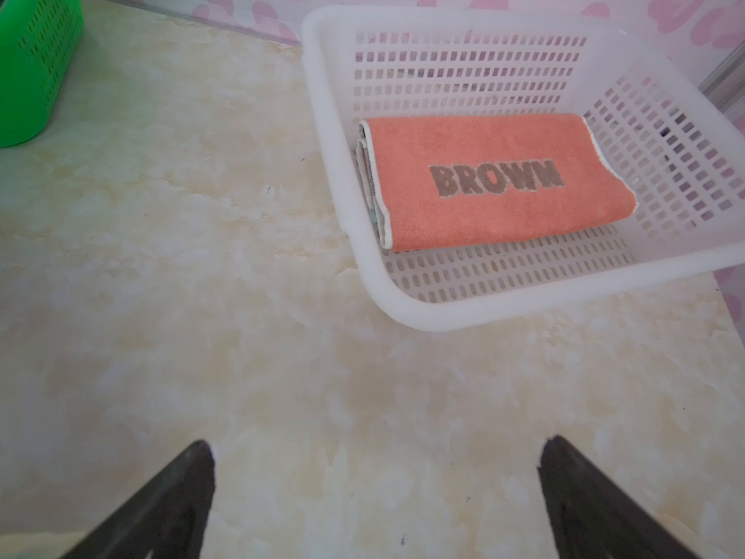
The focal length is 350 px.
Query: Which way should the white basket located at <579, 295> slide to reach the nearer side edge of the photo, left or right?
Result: right
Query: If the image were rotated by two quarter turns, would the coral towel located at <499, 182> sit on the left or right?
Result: left
